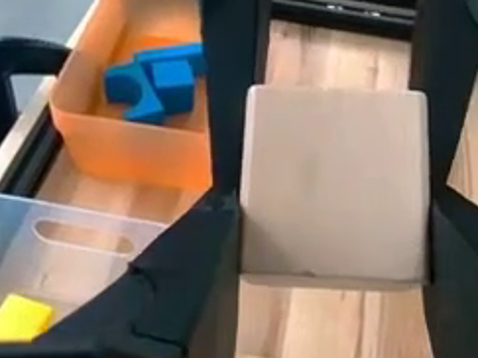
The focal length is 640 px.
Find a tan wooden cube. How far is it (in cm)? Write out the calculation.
Pixel: (335, 164)
Endpoints: (331, 285), (337, 91)
Size in pixels = √((337 − 331)² + (285 − 91)²) = 194 px
Real size ≈ 3.1 cm
Depth = focal length × real size ÷ size in pixels = 640 × 3.1 ÷ 194 = 10.2 cm
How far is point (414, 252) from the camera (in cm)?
9.5
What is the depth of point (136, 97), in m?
0.492
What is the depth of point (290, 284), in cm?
9.9
